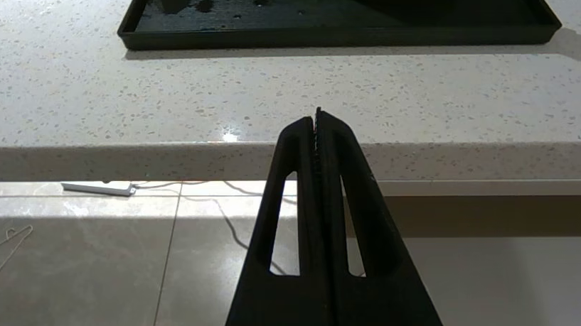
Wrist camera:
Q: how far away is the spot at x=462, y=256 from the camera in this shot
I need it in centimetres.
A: Approx. 54.2 centimetres.
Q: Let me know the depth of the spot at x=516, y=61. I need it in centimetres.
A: Approx. 34.7 centimetres.
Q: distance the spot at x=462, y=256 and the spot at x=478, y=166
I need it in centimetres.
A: Approx. 26.7 centimetres.
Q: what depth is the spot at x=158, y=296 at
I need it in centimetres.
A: Approx. 109.9 centimetres.
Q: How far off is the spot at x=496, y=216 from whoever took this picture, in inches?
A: Approx. 22.2 inches.
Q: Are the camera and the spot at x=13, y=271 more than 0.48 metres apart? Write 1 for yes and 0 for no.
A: 1
